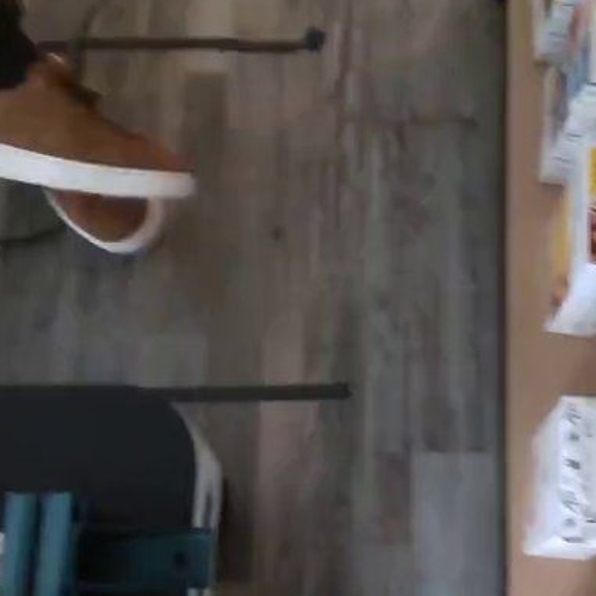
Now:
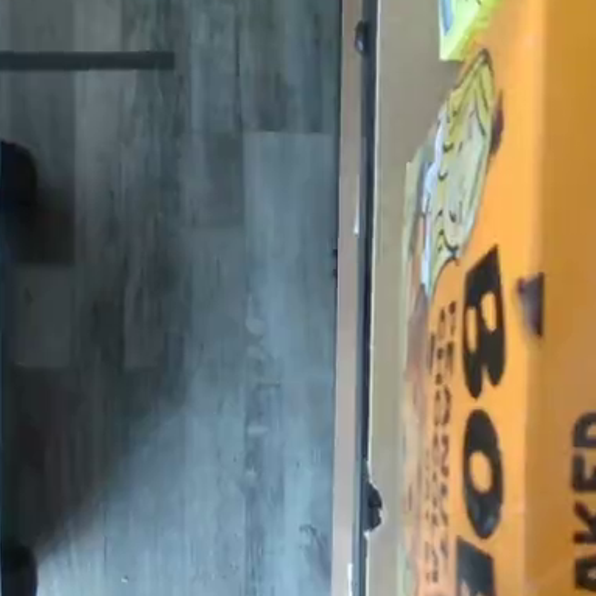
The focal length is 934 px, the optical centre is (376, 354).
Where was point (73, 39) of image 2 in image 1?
[262, 374]
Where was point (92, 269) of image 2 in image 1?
[267, 587]
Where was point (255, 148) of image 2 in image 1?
[422, 468]
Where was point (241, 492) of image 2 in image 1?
out of view
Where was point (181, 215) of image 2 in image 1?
[352, 533]
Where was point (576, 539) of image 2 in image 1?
out of view
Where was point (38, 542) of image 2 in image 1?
out of view
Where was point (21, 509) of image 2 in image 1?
out of view
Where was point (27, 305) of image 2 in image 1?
out of view
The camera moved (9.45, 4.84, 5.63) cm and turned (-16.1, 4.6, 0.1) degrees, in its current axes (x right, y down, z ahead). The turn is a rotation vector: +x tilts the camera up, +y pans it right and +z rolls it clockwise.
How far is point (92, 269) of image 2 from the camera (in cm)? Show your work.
Same point in image 1: (267, 587)
Lens distortion: small
With the camera's turn undone = (267, 587) rotated by (16.1, -4.6, -0.1) degrees = (194, 321)
Disparity in x = 194 - 92 = 102 px
Pixels from centre = 194 - 376 = -182 px
Depth = (focal length × move right - pixels from centre × move ahead) / disparity = (934 × 9.45 - (-182) × 5.63) / 102 = (8826.3 - (-1024.66)) / 102 = 9850.96 / 102 = 96.6 cm
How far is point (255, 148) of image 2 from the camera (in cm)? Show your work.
Same point in image 1: (422, 468)
Lens distortion: small
With the camera's turn undone = (422, 468) rotated by (16.1, -4.6, -0.1) degrees = (346, 204)
Disparity in x = 346 - 255 = 91 px
Pixels from centre = 346 - 376 = -30 px
Depth = (focal length × move right - pixels from centre × move ahead) / disparity = (934 × 9.45 - (-30) × 5.63) / 91 = (8826.3 - (-168.9)) / 91 = 8995.2 / 91 = 98.8 cm
